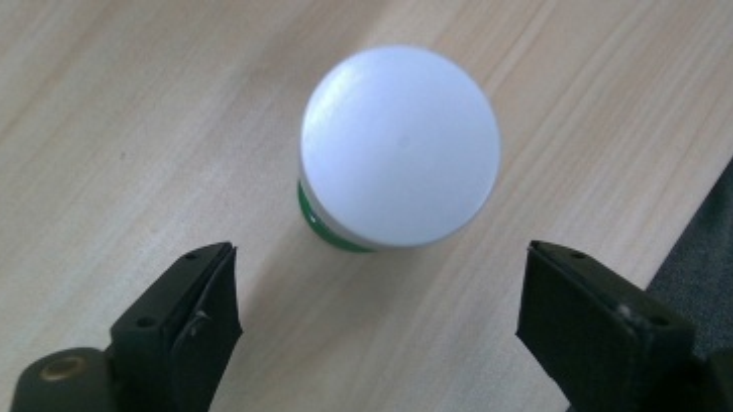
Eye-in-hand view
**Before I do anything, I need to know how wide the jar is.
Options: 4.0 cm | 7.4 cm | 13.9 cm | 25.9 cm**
4.0 cm

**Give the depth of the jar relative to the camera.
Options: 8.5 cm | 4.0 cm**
8.5 cm

